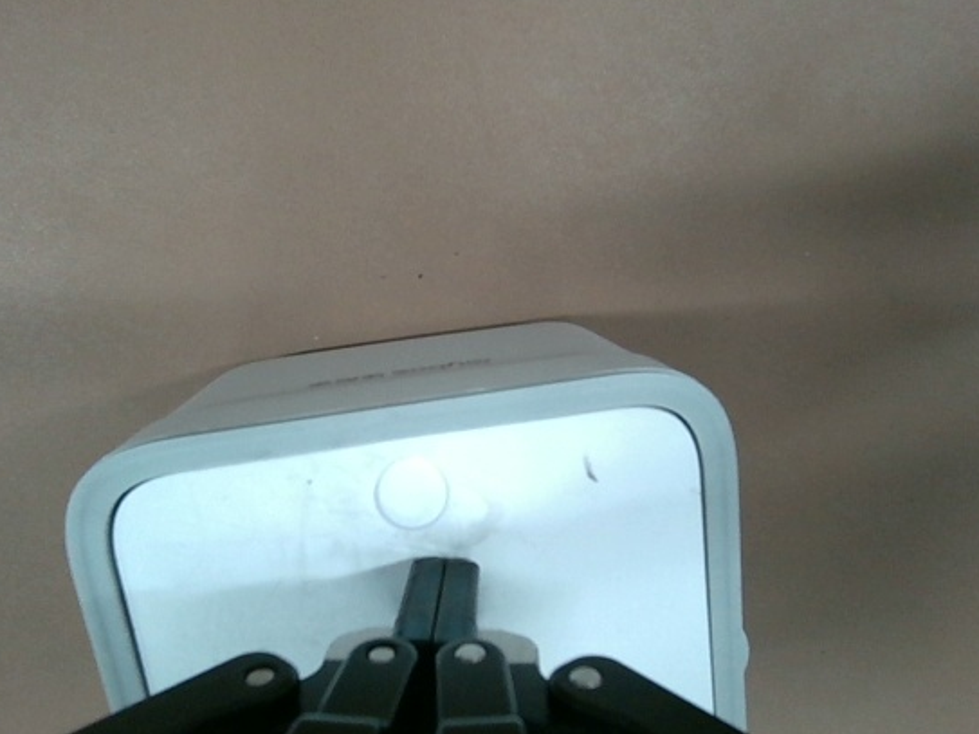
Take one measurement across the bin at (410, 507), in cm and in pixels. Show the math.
True size ~ 14.3 cm
Edges: (71, 507), (738, 527)
Size in the image = sqrt((738 - 71)**2 + (527 - 507)**2) = 667 px
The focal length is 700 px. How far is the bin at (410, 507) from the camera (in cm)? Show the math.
Distance from the camera = focal length * true size / size in the image = 700 * 14.3 / 667 = 15.0 cm
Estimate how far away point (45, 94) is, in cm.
23.0
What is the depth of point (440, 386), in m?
0.161
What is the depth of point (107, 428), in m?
0.256
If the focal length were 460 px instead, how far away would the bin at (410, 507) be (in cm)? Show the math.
Distance from the camera = focal length * true size / size in the image = 460 * 14.3 / 667 = 9.9 cm
